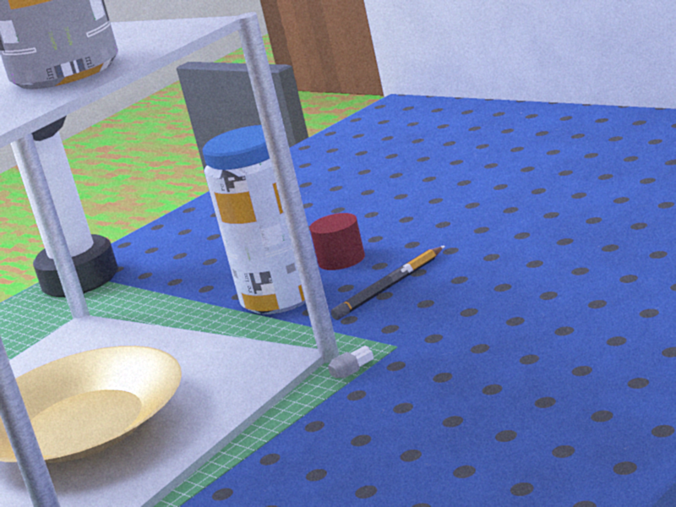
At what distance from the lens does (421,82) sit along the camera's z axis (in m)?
1.616

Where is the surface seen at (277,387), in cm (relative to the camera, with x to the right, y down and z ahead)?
(-4.5, 10.0, 98.8)

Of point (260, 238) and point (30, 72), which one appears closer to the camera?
point (30, 72)

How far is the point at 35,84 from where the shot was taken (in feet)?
2.779

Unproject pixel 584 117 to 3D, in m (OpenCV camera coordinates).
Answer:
(0.265, -0.146, 1.419)

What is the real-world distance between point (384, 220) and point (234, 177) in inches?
9.35

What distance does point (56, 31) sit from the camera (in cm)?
83.2

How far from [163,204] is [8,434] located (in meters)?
3.023

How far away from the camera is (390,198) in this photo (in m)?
1.321

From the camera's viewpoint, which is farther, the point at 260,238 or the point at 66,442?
the point at 260,238

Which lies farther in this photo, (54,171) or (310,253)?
(54,171)

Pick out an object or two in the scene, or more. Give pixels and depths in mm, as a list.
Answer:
- plug [349, 362]: 990 mm
- pencil [384, 283]: 1119 mm

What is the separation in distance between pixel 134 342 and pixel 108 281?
17.4 centimetres

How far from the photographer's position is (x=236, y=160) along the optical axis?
1.070m

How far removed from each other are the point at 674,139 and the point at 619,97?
13.7 cm

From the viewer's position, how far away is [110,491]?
0.902 metres

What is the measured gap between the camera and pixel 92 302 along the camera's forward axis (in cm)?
123.7

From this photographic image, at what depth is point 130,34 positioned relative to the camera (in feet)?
3.120
